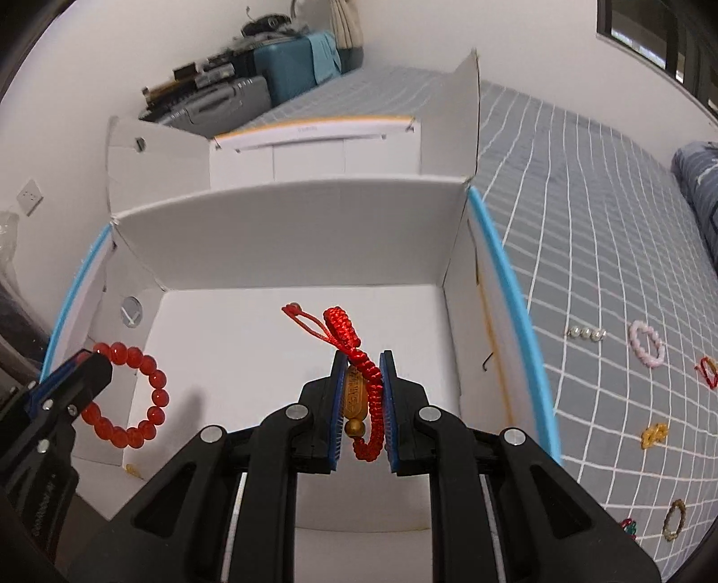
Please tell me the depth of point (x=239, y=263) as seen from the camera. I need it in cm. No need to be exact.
24
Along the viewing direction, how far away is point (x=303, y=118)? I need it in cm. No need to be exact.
64
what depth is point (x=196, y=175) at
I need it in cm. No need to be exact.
34
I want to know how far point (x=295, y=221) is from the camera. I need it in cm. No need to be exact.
21
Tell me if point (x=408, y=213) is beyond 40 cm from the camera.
No
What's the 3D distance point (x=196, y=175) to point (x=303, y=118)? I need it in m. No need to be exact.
0.43
